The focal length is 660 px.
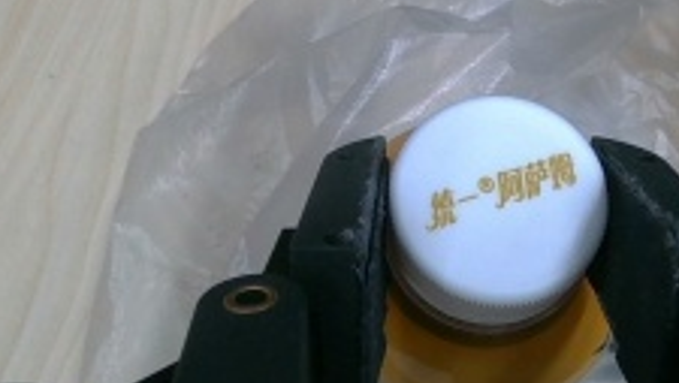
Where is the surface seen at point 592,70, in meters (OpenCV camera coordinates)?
(0.095, -0.045, 0.232)

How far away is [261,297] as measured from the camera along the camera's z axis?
7.4cm

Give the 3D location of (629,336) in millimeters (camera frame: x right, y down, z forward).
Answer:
(38, 19, 82)

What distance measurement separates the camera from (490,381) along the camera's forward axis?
9.8cm

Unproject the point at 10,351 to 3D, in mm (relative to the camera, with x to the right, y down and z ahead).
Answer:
(-117, 57, 258)

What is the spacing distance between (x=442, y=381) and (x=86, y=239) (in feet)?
0.659

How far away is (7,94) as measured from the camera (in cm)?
29.0

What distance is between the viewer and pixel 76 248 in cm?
26.6

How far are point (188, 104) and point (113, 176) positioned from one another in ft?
0.248

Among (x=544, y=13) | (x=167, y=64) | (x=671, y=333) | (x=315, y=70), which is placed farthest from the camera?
(x=167, y=64)

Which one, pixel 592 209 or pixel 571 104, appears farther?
pixel 571 104

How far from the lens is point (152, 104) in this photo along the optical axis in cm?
28.1

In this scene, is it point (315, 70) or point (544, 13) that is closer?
point (315, 70)

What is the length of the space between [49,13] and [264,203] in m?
0.163

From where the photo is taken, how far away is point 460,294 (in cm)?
8.6

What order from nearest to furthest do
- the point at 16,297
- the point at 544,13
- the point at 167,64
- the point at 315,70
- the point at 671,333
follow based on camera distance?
the point at 671,333 → the point at 315,70 → the point at 544,13 → the point at 16,297 → the point at 167,64

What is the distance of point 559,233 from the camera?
86 mm

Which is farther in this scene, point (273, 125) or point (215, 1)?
point (215, 1)

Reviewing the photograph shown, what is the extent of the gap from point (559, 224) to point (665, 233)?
1.6 centimetres

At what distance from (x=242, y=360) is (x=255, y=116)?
0.478ft

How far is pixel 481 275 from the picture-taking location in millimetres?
86

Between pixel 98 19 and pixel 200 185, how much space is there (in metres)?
0.128

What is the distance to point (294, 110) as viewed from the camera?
0.197m
